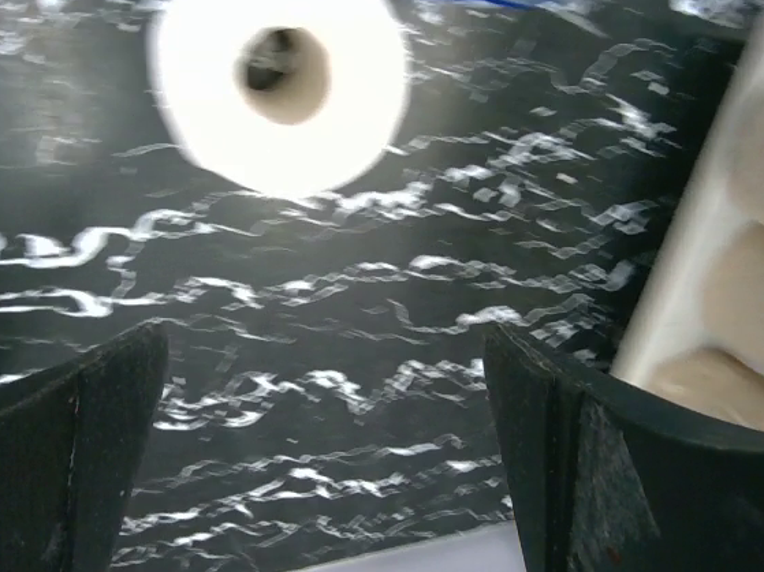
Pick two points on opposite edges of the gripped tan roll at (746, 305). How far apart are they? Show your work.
True size: about 9.8 cm
Edges: (746, 231), (746, 363)
Size in pixels = 363 - 231 = 132 px
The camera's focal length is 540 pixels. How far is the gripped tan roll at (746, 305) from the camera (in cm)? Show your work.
Distance from the camera = focal length * true size / size in pixels = 540 * 9.8 / 132 = 40.1 cm
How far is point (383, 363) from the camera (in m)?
0.444
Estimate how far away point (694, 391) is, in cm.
40.8
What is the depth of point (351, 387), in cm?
44.7
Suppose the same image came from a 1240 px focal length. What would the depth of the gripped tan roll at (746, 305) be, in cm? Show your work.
Distance from the camera = focal length * true size / size in pixels = 1240 * 9.8 / 132 = 92.1 cm
